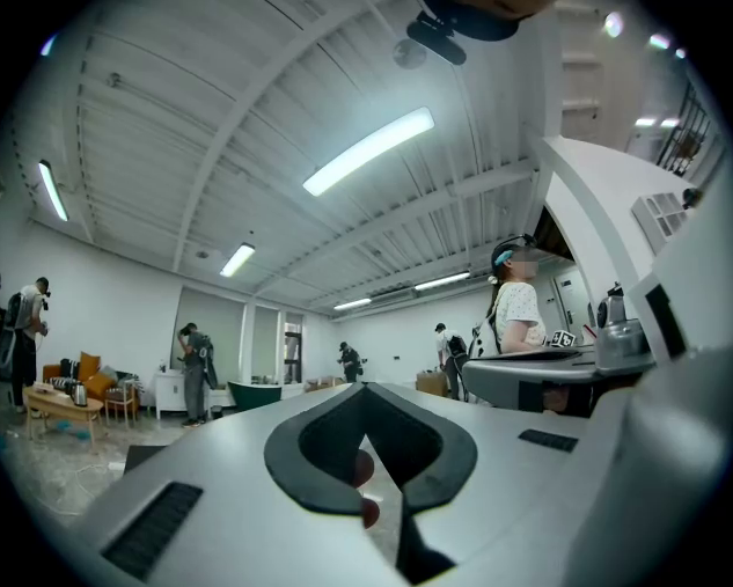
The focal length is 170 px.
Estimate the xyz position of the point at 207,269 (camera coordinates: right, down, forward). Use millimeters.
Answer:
(-3211, -502, 2800)

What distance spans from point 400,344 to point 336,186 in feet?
13.893

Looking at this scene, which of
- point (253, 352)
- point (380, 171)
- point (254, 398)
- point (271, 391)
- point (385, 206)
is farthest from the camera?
point (253, 352)

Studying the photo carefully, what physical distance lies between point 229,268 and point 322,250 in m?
1.510

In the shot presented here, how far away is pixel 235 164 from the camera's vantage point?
4.026ft

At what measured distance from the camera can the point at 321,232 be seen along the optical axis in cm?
237.2

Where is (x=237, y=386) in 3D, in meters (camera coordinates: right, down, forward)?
(-2.431, 1.757, 2.626)

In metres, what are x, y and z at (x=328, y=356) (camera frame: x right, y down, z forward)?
(-1.264, 2.078, 5.522)

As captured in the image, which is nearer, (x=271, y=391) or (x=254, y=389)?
(x=254, y=389)

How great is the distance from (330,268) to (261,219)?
162.9 centimetres

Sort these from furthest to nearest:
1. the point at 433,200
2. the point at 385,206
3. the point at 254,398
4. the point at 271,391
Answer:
the point at 271,391
the point at 254,398
the point at 385,206
the point at 433,200

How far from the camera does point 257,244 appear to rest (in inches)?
95.62

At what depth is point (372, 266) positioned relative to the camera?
11.379 ft

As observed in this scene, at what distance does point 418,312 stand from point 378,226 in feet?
10.447

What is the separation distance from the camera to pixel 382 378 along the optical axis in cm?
483.2

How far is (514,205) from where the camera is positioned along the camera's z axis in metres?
1.900

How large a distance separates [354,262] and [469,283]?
2948 millimetres

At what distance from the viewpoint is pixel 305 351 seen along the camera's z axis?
15.958 ft

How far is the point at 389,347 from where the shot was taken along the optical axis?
4.934 m

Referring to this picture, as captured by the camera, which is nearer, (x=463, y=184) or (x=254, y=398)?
(x=463, y=184)

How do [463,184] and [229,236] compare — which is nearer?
[463,184]

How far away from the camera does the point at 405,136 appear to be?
980mm

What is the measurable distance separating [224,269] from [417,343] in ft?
15.192
